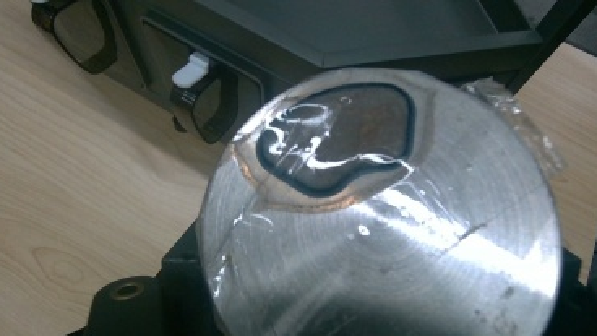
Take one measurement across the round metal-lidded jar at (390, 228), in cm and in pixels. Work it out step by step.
True size ≈ 7.4 cm
Edges: (197, 228), (558, 228)
Apparent size = 558 − 197 = 361 px
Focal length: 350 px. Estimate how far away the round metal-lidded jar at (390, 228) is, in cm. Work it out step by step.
Distance from the camera = focal length × true size ÷ apparent size = 350 × 7.4 ÷ 361 = 7.2 cm
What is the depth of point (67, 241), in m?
0.27
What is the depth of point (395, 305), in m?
0.07
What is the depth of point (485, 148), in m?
0.08
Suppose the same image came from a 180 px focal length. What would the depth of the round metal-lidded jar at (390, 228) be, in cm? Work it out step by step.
Distance from the camera = focal length × true size ÷ apparent size = 180 × 7.4 ÷ 361 = 3.7 cm
